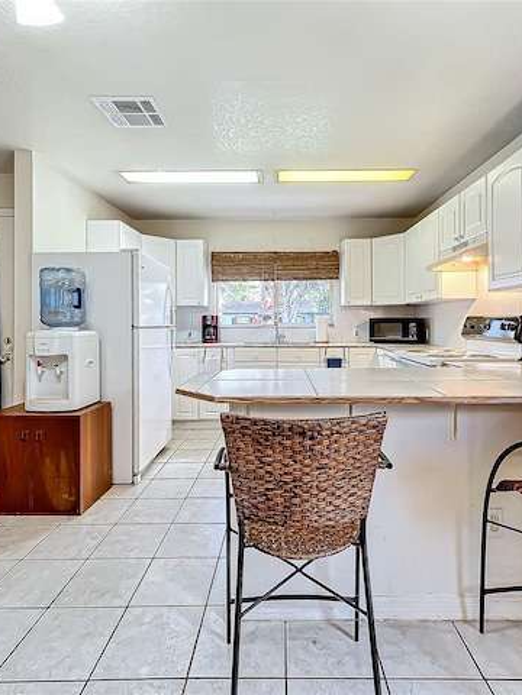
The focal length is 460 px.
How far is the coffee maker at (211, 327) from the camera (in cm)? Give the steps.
Opposite edges: (210, 314), (210, 343)
Actual span: about 35.2 cm
Apparent span = 343 - 314 = 29 px
Depth = focal length * actual span / apparent span = 460 * 35.2 / 29 = 558.3 cm
